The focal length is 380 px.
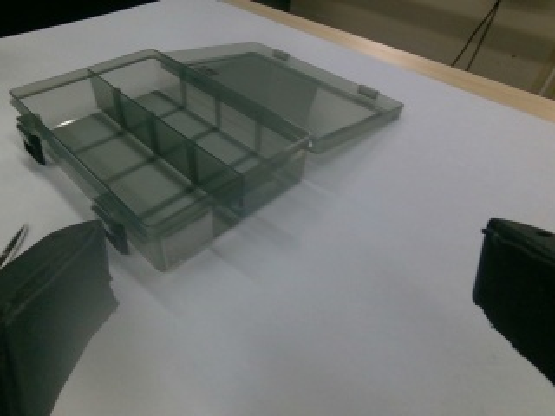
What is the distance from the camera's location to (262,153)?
299mm

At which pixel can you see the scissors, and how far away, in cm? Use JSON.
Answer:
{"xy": [9, 248], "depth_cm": 21.8}

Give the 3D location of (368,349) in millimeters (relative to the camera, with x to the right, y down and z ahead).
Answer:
(46, 72, 193)

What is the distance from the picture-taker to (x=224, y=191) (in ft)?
0.709

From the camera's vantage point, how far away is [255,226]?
248mm

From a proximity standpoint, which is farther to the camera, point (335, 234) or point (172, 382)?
point (335, 234)

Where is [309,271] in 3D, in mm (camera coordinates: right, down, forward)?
(19, 37, 225)

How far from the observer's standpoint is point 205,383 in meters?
0.175

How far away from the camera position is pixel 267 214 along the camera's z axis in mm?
257

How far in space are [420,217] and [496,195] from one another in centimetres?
6.9

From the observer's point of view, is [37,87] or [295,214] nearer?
[295,214]

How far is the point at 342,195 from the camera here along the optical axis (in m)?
0.275

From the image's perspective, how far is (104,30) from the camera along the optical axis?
47.9 centimetres

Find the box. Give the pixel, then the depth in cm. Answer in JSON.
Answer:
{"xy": [165, 148], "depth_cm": 27.5}

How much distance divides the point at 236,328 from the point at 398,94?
0.986 feet

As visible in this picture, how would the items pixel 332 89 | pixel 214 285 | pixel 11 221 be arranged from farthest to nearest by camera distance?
1. pixel 332 89
2. pixel 11 221
3. pixel 214 285

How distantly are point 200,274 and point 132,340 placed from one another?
0.167 ft

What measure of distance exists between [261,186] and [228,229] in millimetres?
35

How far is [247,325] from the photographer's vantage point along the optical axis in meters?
0.197
